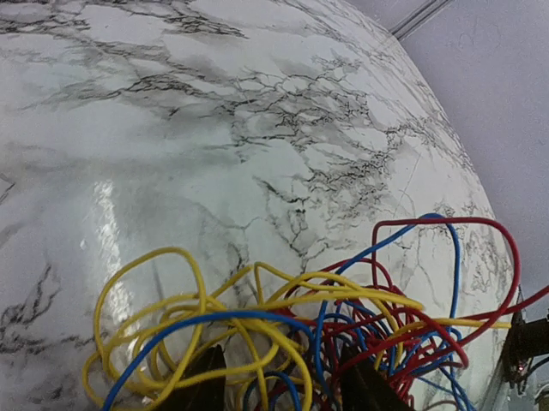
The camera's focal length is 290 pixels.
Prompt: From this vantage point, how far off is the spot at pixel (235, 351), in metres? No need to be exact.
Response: 0.11 metres

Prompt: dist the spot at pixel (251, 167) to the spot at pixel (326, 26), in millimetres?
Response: 289 millimetres

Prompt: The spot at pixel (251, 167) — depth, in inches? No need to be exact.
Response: 6 inches

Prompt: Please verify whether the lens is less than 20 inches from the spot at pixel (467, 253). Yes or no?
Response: Yes

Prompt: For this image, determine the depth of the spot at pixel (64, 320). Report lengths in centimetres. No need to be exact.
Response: 7 centimetres

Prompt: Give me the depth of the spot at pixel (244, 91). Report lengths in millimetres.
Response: 170 millimetres

